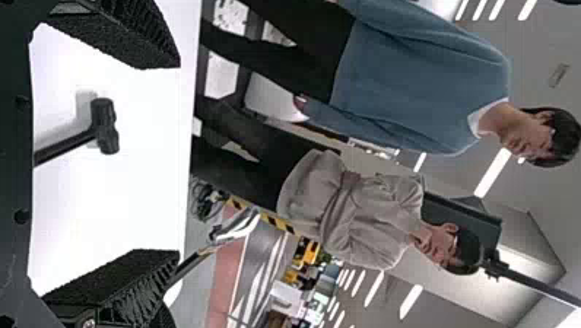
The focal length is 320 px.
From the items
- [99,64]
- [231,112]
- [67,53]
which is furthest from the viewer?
[231,112]

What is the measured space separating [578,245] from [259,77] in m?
2.645

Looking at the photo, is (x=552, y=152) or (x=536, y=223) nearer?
(x=552, y=152)

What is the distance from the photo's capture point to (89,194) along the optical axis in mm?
421

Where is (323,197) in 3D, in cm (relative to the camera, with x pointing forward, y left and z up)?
(133.1, -13.8, -14.1)

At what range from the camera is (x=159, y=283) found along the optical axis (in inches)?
7.37

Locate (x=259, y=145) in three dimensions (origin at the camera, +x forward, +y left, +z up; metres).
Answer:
(1.415, 0.139, 0.085)

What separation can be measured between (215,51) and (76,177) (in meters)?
1.206

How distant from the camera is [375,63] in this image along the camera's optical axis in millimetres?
1191

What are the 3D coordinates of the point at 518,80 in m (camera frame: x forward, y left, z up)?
(4.281, -3.183, 1.162)

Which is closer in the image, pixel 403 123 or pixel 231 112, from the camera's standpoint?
pixel 403 123

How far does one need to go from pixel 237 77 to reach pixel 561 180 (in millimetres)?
2842

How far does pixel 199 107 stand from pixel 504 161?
3786 millimetres

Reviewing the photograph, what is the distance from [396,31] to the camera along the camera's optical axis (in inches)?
45.61

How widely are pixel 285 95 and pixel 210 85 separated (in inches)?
24.13

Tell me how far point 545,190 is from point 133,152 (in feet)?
11.372

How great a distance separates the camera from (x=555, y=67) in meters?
3.481

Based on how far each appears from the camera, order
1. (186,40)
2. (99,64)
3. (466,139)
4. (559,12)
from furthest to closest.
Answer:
(559,12) > (466,139) > (186,40) > (99,64)

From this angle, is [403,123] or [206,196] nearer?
[403,123]

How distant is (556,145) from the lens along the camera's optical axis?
1.049 meters

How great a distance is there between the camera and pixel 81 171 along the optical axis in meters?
0.393

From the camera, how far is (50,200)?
369 mm

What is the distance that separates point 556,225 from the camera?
2484 mm
